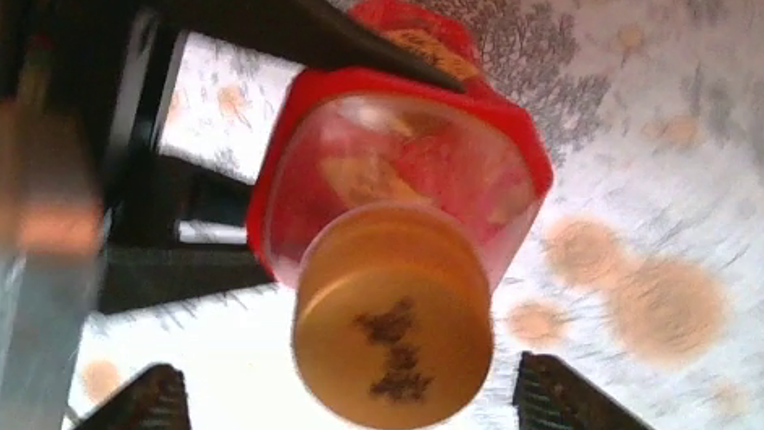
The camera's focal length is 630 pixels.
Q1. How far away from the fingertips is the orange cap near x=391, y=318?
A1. 0.6 in.

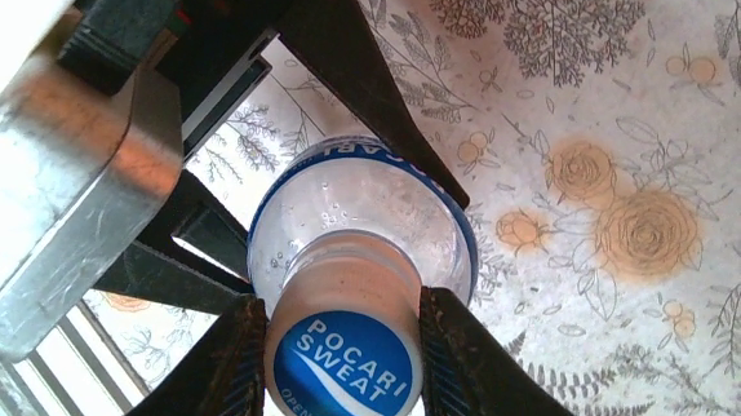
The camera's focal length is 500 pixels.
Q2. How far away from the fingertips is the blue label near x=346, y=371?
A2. 0.4 in.

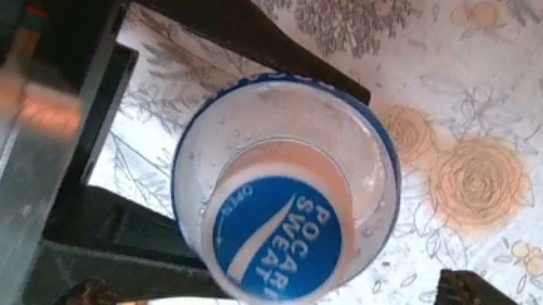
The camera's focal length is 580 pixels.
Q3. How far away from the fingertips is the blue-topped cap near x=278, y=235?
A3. 0.6 in.

